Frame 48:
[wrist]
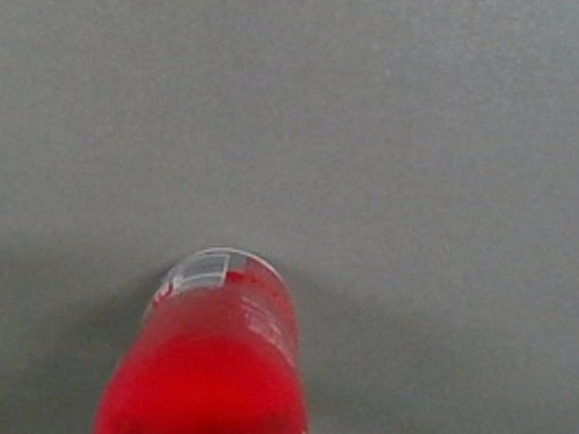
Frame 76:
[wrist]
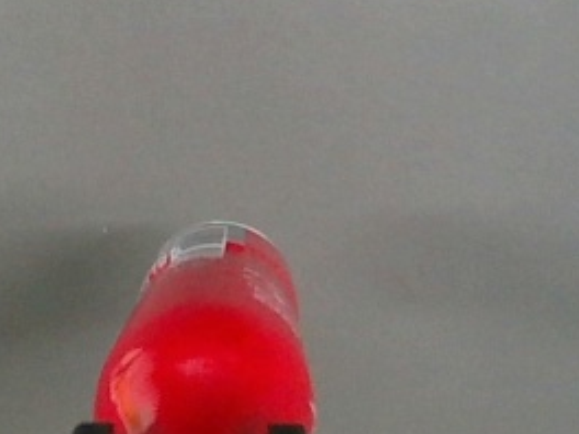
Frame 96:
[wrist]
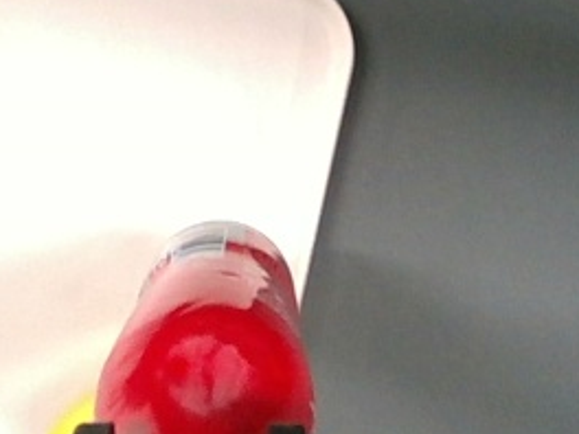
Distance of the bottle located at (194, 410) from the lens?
15.3 cm
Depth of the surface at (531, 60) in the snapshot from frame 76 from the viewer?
45.3 cm
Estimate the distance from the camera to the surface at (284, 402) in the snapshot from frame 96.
16.8 cm
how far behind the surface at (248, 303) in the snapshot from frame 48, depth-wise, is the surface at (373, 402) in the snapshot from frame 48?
7.2 cm
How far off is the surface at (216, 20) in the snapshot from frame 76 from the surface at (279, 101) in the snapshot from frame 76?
5.3 cm
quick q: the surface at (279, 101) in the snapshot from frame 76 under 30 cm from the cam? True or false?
false
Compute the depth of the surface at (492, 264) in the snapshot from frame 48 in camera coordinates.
31.2 cm
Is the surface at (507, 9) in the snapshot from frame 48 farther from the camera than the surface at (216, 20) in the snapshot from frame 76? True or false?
false
